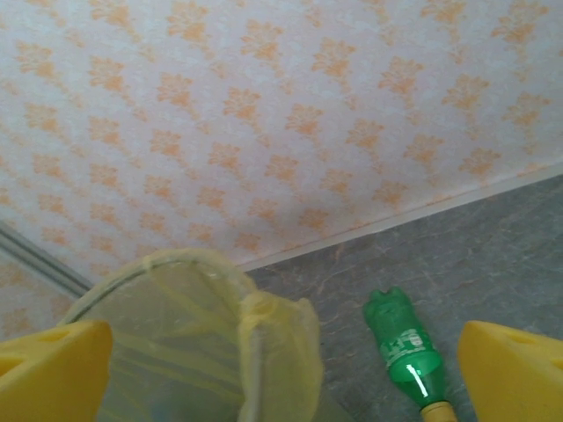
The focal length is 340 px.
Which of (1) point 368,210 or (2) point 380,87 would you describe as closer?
(2) point 380,87

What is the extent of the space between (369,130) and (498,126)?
0.609 ft

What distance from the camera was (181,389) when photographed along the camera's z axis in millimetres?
385

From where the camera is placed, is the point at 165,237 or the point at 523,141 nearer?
the point at 523,141

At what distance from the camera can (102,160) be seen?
57.2 cm

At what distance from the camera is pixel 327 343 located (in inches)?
19.26

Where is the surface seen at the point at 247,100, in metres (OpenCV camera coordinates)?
(-0.054, -0.154, 0.491)

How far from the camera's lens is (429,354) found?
0.367 metres

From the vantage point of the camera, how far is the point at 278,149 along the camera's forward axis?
0.541 metres

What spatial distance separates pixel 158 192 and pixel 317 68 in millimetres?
348

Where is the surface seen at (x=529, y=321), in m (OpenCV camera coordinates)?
(0.277, 0.129, 0.387)

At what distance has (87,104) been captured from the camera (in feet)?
1.656

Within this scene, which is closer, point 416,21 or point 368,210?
point 416,21

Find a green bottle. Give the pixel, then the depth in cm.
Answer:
(406, 347), 37.3 cm

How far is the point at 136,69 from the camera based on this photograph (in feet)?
1.536

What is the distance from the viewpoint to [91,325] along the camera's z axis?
0.084 metres

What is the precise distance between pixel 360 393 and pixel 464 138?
0.387 metres

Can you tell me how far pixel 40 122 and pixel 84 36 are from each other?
17.2 cm
